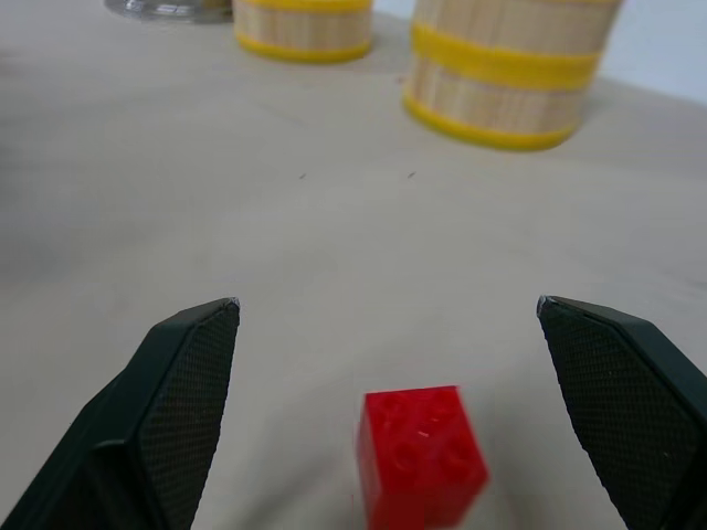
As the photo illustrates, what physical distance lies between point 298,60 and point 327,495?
0.439 m

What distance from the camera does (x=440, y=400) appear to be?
12.2 centimetres

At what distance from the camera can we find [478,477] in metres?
0.106

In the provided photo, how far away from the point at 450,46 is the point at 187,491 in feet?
1.180

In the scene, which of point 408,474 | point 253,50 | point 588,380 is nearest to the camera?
point 588,380

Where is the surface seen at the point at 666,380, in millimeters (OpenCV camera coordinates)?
(46, 17, 63)

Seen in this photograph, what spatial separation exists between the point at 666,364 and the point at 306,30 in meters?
0.465

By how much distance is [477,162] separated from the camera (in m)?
0.317

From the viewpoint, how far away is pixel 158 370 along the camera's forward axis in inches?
2.56

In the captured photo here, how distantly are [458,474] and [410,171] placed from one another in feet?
0.740

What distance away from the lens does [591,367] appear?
0.266 ft

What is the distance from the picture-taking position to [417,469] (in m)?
0.108

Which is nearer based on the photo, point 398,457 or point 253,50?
point 398,457

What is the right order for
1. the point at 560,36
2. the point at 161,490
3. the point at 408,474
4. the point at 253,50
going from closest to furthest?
the point at 161,490 < the point at 408,474 < the point at 560,36 < the point at 253,50

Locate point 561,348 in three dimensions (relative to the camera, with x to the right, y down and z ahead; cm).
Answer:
(4.5, 1.8, 9.3)

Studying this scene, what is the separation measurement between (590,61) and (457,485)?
1.158 feet

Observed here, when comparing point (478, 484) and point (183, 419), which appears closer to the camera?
point (183, 419)

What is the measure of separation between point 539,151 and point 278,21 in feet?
0.948

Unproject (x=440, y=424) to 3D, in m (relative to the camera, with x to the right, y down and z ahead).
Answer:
(0.024, 0.044, 0.117)

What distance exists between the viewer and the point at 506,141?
0.354m

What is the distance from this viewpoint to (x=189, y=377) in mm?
72

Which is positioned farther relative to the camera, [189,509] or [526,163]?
[526,163]

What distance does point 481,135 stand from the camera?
1.163 ft
